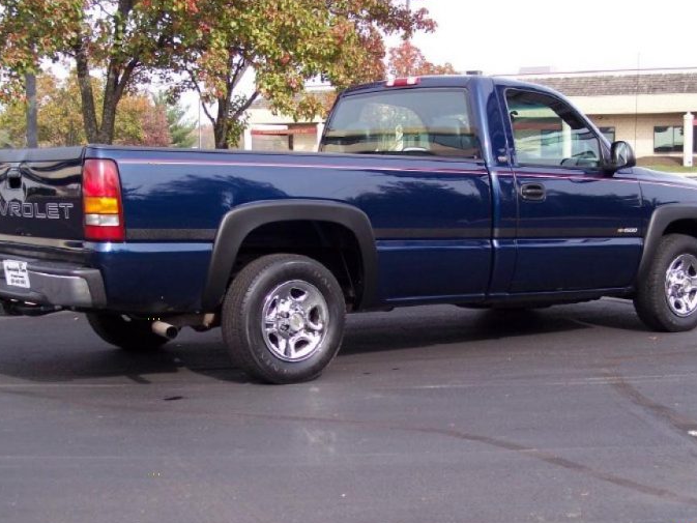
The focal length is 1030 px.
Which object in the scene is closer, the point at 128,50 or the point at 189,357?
the point at 189,357

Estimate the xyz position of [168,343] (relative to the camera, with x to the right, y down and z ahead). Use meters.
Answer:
(-1.46, 0.66, 8.32)

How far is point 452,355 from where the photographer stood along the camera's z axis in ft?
25.6

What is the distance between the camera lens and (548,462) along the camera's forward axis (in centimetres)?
510

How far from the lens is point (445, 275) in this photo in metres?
7.20

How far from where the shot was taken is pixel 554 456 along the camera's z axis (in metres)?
5.20

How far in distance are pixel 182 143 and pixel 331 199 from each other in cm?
4688

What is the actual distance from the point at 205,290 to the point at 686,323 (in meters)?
4.44

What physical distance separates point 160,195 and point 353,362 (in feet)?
7.44

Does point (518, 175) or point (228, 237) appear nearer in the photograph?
point (228, 237)

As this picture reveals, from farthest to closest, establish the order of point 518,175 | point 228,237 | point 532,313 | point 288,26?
1. point 288,26
2. point 532,313
3. point 518,175
4. point 228,237

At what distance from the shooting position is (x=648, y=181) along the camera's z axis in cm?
835

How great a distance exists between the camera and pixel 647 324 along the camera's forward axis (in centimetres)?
867

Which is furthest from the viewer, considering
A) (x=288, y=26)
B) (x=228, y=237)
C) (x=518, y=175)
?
(x=288, y=26)

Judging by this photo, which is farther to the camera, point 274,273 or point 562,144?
point 562,144

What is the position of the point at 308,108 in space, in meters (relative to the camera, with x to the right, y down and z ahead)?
(-0.56, -2.12, 14.24)

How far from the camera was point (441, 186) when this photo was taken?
7065 mm

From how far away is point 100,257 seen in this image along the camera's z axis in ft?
19.2

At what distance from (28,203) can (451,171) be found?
9.23ft

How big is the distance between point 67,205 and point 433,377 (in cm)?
269

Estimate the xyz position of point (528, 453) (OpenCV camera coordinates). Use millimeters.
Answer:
(924, 982, 5255)

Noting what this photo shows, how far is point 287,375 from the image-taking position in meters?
6.63

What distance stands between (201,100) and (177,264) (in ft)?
28.5
